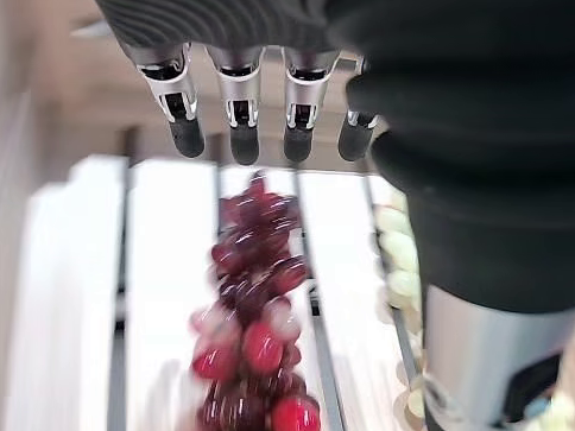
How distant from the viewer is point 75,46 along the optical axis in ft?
0.787

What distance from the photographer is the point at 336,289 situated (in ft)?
0.977

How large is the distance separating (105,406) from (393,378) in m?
0.199

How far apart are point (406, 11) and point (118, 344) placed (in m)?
0.241

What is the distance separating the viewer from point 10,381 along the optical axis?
19.8 centimetres

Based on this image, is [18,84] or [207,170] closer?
[18,84]

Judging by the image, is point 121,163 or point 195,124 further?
point 121,163

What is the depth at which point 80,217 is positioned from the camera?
259mm

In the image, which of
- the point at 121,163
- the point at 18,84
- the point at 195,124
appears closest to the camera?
the point at 195,124

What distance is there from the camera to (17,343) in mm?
208

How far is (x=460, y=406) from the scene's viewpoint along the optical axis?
82mm

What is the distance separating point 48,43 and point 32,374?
0.645 feet

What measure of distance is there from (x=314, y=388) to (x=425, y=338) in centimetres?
19.6

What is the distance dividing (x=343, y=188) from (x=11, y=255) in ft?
0.851

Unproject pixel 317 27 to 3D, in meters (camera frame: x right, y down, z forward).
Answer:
(0.006, -0.038, 0.081)

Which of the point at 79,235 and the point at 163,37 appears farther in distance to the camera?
the point at 79,235

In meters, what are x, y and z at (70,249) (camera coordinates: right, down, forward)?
(-0.147, 0.023, 0.246)

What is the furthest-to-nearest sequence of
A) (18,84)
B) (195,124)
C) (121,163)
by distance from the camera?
(121,163) → (18,84) → (195,124)

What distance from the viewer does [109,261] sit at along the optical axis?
25.1 centimetres

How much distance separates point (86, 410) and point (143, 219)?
0.131 m

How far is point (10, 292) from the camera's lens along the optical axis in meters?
0.201

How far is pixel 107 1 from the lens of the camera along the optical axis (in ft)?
0.254

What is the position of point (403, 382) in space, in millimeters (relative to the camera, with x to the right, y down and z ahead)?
(86, 125, 276)
